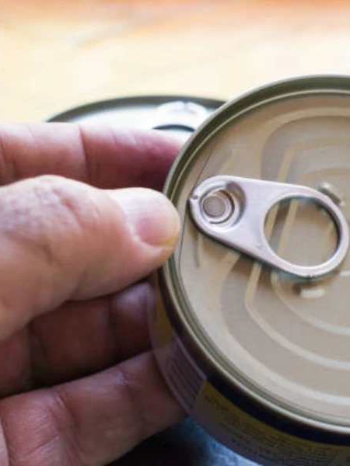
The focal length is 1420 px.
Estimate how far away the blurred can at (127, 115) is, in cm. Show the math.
Edges: (48, 121), (224, 102)
True size ≈ 4.0 cm
Size in the image = sqrt((224 - 48)^2 + (121 - 102)^2) = 177 px
Distance from the camera = focal length * true size / size in the image = 1420 * 4.0 / 177 = 32.1 cm
